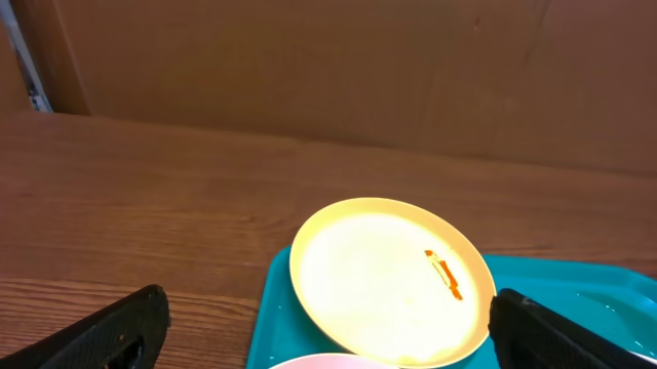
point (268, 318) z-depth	26.5 cm
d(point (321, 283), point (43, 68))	63.8 cm
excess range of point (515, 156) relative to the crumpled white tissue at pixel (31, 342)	not in view
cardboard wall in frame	yes
